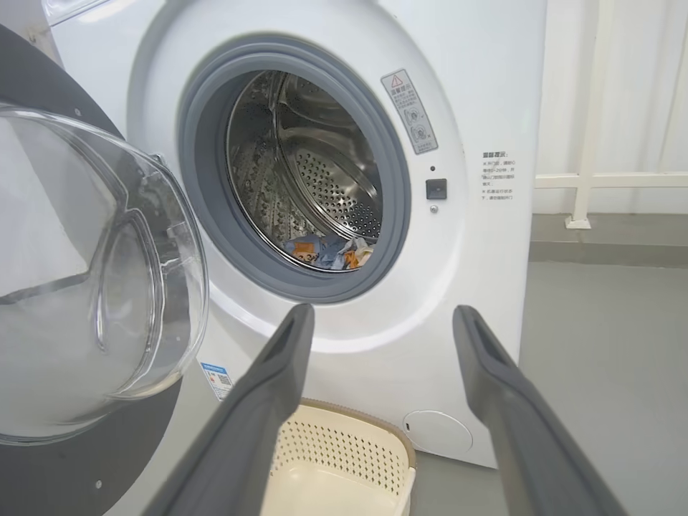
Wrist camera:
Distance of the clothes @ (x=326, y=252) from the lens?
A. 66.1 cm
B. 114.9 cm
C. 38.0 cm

A

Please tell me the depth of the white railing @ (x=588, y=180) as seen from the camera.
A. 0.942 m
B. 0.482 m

A

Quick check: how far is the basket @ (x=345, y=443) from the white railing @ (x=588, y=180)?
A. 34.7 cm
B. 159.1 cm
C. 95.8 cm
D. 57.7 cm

C

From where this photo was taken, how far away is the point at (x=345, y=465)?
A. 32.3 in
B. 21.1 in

B

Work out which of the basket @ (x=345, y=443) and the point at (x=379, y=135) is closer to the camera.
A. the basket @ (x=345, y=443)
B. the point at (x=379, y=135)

B

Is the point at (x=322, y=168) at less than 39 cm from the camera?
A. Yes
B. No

B

